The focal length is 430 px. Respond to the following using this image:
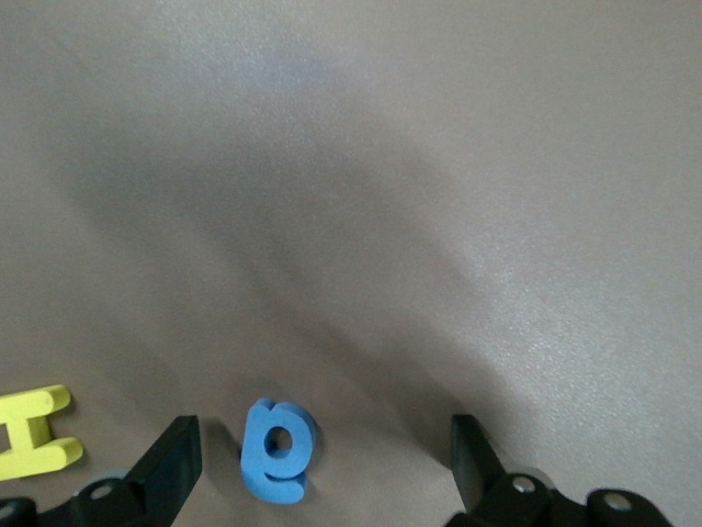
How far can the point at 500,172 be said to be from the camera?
0.14 meters

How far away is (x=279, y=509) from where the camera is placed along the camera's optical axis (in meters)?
0.15

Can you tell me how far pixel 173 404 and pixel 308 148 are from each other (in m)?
0.10

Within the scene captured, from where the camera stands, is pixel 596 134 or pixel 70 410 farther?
pixel 70 410

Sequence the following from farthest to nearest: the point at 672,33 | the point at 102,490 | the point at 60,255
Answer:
the point at 60,255, the point at 672,33, the point at 102,490

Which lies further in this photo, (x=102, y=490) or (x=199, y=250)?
(x=199, y=250)

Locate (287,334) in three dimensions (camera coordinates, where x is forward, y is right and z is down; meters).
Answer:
(0.148, -0.023, 0.024)

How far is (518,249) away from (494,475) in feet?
0.23

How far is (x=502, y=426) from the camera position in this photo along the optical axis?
0.467ft

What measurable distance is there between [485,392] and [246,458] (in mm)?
84

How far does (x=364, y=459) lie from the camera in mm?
147

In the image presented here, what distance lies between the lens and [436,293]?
0.14 metres

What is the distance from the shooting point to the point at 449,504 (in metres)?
0.14

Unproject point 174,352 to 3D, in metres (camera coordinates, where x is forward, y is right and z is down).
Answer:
(0.153, -0.064, 0.032)

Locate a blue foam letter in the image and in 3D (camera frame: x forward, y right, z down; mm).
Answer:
[276,450], at (147, -27, 65)

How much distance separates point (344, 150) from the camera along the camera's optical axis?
0.14m

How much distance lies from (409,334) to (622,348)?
2.73 inches

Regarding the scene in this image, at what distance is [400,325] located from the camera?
14.4 cm
